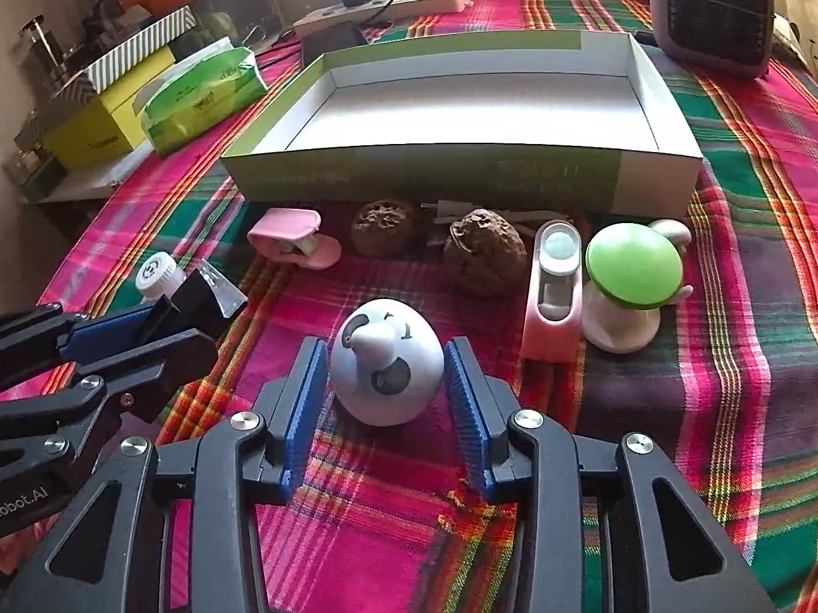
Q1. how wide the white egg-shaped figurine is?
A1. Approx. 3.6 cm.

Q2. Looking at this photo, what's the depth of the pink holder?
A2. Approx. 11.1 cm.

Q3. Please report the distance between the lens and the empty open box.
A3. Approx. 16.1 cm.

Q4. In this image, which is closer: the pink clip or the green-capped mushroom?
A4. The green-capped mushroom.

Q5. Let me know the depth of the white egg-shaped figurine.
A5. Approx. 10.6 cm.

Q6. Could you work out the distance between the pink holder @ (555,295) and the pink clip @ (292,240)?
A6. Approx. 10.5 cm.

